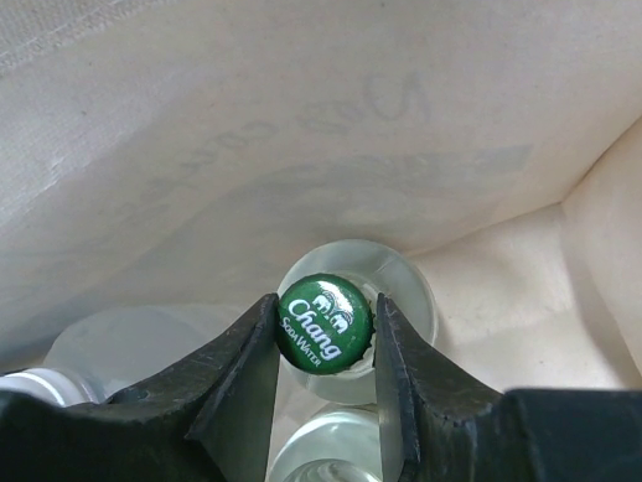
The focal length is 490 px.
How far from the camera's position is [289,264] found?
8.94 inches

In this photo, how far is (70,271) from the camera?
0.140 metres

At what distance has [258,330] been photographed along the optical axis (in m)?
0.109

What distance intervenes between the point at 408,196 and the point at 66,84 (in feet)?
0.381

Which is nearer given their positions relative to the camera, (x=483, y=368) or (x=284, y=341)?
(x=284, y=341)

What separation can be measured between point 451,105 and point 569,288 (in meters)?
0.195

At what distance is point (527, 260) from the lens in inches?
10.70

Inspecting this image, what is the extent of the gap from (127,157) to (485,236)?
0.715ft

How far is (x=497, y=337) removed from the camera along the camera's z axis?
273 millimetres

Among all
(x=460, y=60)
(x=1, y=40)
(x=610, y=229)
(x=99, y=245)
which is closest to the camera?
(x=1, y=40)

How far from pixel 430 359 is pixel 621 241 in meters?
0.132

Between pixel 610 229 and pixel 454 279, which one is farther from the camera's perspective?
pixel 454 279

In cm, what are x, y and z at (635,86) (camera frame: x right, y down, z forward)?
(7.5, -3.7, 11.2)

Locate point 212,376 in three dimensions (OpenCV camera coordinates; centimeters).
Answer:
(-1.9, 2.3, 8.5)

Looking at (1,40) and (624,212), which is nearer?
(1,40)

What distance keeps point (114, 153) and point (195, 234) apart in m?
0.056

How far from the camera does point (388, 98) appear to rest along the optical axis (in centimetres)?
11.0

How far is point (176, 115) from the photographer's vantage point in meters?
0.104

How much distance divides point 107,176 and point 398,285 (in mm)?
111

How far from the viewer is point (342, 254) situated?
0.629ft

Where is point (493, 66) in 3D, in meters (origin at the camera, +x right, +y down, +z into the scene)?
(0.036, -0.036, 0.099)

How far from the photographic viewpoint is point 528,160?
153 mm

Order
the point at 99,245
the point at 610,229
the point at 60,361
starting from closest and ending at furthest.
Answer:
the point at 99,245
the point at 60,361
the point at 610,229
